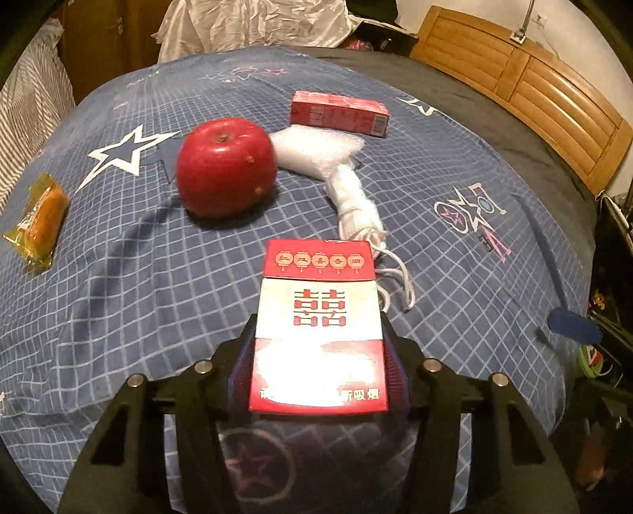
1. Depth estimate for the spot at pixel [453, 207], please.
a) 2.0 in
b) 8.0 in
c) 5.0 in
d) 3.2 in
b
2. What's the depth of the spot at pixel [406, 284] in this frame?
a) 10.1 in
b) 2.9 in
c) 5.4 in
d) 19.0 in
c
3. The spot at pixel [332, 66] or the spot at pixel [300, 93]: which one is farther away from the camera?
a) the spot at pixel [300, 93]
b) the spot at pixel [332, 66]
b
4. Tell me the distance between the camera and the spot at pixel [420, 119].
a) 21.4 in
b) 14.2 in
b
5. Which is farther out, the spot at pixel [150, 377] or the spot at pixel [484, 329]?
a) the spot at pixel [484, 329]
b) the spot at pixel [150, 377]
a
